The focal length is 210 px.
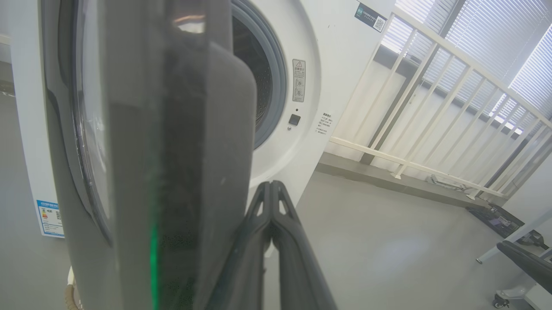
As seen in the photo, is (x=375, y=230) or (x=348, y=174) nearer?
(x=375, y=230)

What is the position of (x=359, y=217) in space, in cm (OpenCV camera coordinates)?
(37.8, 29.8, 96.2)

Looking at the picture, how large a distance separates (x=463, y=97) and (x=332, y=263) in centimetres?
128.0

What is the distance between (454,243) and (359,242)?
0.594m

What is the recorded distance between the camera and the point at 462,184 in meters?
1.498

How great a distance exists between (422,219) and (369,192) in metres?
0.300

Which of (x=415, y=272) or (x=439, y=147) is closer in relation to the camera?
(x=415, y=272)

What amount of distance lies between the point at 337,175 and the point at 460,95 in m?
0.882

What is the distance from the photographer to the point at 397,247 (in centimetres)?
86.5

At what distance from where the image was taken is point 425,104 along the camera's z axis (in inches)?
49.93

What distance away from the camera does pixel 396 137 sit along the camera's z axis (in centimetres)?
137.8

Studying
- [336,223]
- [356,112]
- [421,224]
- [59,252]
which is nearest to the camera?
[59,252]

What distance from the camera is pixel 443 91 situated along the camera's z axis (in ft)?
4.027

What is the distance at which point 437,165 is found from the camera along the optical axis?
4.762ft

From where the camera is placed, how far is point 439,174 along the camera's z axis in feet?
4.844

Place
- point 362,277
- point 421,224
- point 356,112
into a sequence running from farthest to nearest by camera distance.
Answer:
1. point 356,112
2. point 421,224
3. point 362,277

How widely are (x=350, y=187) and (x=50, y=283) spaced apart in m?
1.151

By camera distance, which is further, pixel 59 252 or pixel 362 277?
pixel 362 277

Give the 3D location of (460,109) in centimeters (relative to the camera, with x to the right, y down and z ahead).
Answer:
(112.4, -25.6, 126.5)

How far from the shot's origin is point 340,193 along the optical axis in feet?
3.542

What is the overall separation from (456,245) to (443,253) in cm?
14.9

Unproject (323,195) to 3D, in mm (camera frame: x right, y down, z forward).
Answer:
(231, 209, 1016)

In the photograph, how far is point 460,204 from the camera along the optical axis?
142.7 cm
